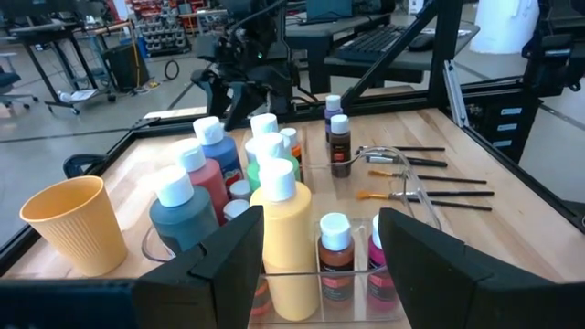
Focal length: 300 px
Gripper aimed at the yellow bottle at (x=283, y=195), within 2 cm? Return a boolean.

false

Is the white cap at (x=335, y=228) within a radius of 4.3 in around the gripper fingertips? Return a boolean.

false

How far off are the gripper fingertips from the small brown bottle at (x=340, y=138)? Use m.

0.358 m

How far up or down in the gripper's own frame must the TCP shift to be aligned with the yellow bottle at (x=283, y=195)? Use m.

down 0.040 m

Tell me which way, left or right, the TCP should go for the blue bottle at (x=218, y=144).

left

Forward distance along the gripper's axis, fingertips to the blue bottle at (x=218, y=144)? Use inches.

8.3 in

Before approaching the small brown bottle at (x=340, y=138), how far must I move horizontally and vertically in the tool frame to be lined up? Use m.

right 0.058 m, down 0.059 m

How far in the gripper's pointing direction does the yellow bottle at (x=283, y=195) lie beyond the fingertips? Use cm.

10.5 cm

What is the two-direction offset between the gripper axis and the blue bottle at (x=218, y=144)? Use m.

left 0.094 m, down 0.031 m

